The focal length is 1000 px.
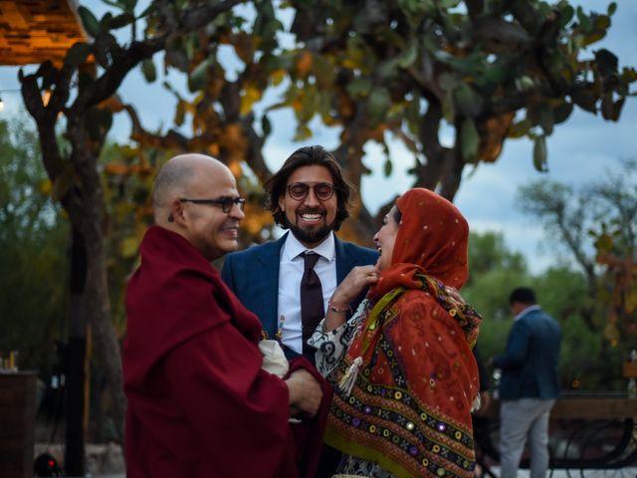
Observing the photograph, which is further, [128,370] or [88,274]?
[88,274]

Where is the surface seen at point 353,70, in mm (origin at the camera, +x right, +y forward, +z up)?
(420, 11852, 2005)

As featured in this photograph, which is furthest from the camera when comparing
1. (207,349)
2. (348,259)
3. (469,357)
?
(348,259)

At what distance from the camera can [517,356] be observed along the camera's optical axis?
8352mm

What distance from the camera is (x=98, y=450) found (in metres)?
11.6

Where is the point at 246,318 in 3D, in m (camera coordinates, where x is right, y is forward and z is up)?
(-0.19, 2.67, -0.21)

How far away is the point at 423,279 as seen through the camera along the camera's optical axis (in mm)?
2955

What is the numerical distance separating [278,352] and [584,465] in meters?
6.25

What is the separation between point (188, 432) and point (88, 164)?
5.84 meters

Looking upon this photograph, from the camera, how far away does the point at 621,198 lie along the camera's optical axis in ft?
91.7

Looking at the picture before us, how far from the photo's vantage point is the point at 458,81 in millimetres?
9781

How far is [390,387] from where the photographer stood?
2.92 metres

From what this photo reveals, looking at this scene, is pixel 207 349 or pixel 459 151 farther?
pixel 459 151

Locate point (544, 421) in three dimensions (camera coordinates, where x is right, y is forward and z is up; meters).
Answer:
(1.94, 8.52, -1.56)

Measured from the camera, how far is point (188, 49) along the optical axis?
32.0 ft

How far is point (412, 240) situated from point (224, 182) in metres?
0.62

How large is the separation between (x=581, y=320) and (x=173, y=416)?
2403 centimetres

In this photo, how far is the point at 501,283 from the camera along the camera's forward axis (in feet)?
129

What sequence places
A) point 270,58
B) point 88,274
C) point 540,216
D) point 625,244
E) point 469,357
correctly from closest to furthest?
point 469,357 → point 88,274 → point 270,58 → point 625,244 → point 540,216

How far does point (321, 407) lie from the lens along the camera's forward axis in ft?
9.67

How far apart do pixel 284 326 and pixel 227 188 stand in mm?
968

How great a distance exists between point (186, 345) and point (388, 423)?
723 millimetres

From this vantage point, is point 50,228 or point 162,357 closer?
point 162,357
